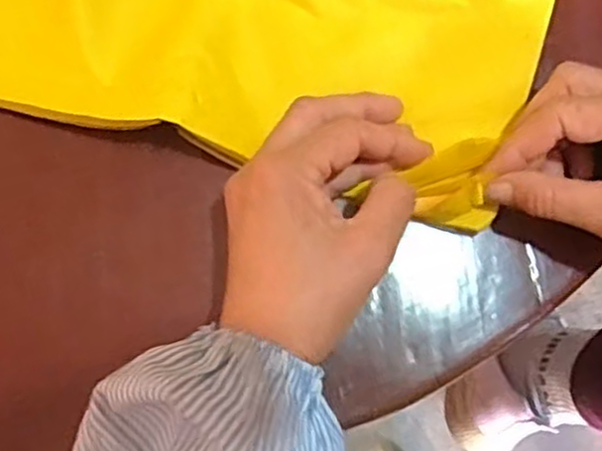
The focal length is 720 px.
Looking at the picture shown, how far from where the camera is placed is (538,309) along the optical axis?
1.244 ft

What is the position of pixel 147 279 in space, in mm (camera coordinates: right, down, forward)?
(-79, 27, 372)

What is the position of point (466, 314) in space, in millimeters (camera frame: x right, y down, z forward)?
(84, 45, 373)

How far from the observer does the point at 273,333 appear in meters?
0.30

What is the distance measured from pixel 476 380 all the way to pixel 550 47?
1.397 ft

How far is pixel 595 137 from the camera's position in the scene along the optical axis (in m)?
0.33

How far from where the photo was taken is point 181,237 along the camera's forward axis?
37.5 centimetres

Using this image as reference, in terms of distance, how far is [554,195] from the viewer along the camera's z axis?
13.16 inches

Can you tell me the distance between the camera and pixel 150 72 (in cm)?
36.3

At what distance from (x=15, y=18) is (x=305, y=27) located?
6.04 inches

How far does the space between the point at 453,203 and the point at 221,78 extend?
0.441 ft

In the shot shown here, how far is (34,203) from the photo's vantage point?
1.238ft

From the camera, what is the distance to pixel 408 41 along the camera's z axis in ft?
1.25

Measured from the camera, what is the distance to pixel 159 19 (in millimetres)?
374

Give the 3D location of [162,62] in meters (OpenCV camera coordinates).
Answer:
(-0.071, -0.084, 0.366)

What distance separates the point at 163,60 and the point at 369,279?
157 mm

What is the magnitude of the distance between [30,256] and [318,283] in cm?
16.4

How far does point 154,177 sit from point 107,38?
0.252 ft
